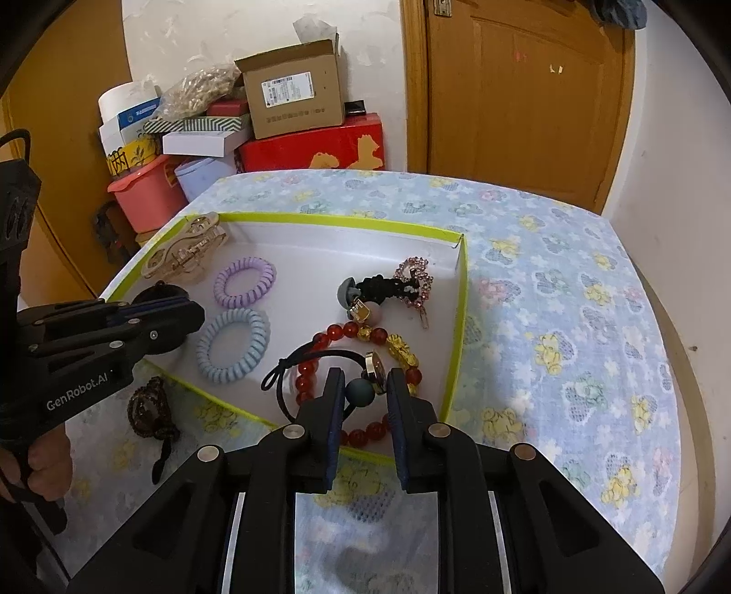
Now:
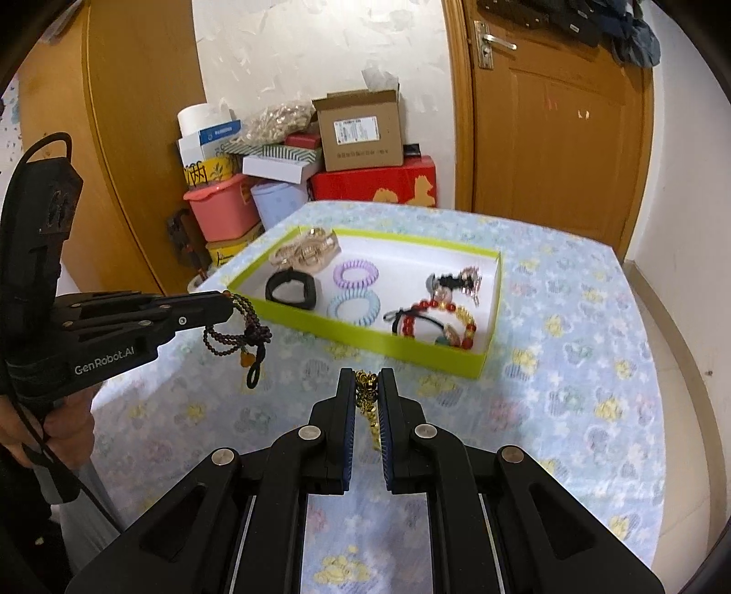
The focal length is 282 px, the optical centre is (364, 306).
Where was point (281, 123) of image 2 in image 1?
[201, 91]
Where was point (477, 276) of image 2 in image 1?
[425, 275]
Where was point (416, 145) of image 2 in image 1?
[360, 102]
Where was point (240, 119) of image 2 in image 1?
[161, 95]
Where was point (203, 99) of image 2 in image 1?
[129, 79]
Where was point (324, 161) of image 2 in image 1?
[252, 128]
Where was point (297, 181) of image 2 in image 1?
[220, 154]
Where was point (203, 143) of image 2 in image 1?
[123, 126]
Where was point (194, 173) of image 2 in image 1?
[115, 162]
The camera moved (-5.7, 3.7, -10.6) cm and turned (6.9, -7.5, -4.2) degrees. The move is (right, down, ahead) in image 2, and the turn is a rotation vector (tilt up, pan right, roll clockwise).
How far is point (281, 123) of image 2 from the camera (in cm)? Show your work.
In image 1: (201, 91)
Lens distortion: too large to triangulate
Depth: about 66.1 cm
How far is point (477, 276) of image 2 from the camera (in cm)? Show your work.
In image 1: (425, 275)
Lens distortion: too large to triangulate
Depth: about 27.8 cm
